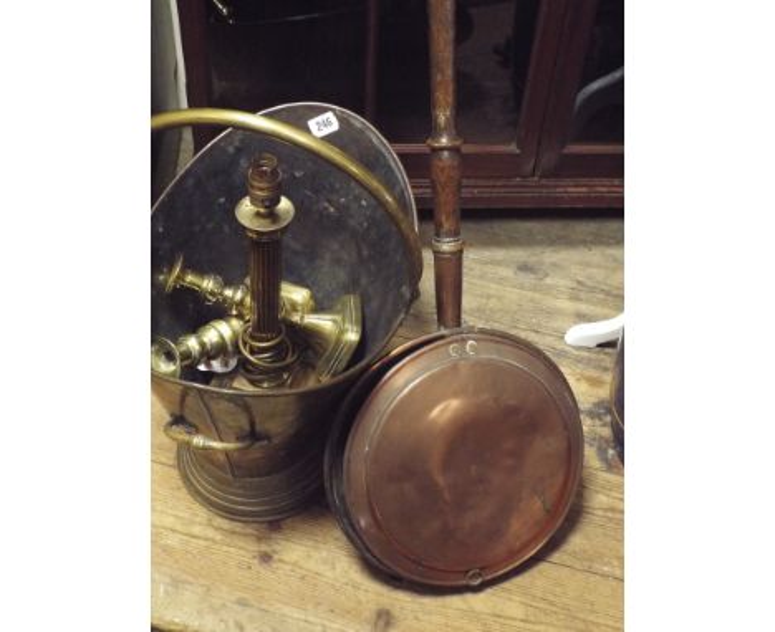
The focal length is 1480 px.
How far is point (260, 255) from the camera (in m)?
1.468
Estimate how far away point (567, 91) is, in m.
1.905
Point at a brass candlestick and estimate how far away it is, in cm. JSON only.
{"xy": [265, 277], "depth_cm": 148.9}
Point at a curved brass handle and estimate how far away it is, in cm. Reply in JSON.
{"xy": [307, 144], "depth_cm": 136.1}
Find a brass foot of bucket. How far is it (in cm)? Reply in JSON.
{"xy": [250, 490], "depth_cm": 163.7}
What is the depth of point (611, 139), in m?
1.986
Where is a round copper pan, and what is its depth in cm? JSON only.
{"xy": [456, 457], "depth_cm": 152.6}
